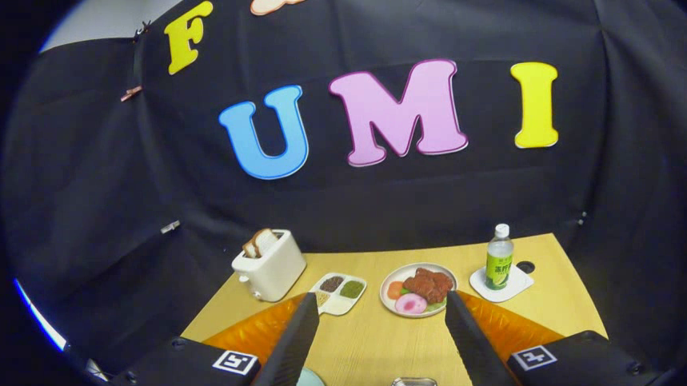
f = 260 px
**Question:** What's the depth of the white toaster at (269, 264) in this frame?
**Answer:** 724 millimetres.

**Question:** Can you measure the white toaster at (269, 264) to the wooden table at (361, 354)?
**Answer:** 388 millimetres.

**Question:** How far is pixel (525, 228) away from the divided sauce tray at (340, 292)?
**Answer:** 681 millimetres.

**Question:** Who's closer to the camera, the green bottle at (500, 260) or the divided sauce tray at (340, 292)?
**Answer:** The green bottle.

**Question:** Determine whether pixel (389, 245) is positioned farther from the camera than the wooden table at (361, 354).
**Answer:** Yes.

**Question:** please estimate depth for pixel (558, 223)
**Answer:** 716 millimetres.

